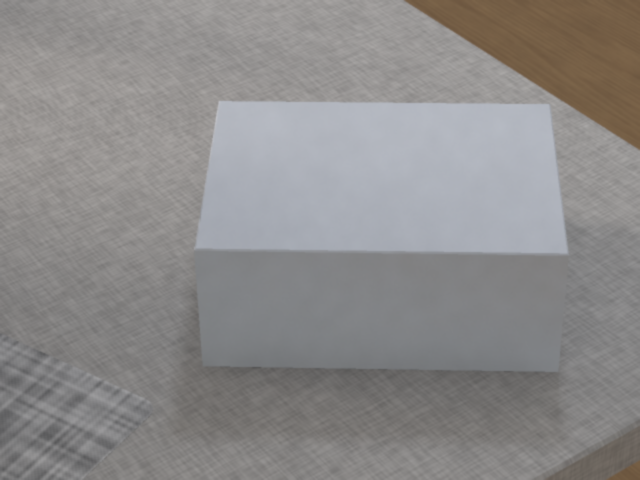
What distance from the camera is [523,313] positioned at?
850 mm

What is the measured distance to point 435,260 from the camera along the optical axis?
2.732 feet

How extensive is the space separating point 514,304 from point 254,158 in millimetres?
158

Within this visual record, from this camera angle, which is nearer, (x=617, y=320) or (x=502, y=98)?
(x=617, y=320)

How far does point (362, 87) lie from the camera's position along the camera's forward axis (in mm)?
1095

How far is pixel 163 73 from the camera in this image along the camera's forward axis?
1.113m

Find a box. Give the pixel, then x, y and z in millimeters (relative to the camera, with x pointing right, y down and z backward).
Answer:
(382, 237), at (31, -1, -840)

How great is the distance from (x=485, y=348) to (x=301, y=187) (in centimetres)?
12.4

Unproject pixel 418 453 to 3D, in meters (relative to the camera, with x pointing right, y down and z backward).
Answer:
(0.048, 0.103, -0.828)

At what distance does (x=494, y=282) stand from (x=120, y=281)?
8.60 inches

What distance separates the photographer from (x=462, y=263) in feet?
2.734

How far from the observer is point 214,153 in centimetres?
90.1

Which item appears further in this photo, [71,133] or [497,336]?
[71,133]

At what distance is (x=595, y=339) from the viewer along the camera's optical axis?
2.932 ft

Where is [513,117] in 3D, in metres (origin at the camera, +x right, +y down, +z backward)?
(0.104, -0.066, -0.925)

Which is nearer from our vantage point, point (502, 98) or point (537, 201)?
point (537, 201)

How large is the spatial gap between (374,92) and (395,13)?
0.102 metres

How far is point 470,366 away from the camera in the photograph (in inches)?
34.36
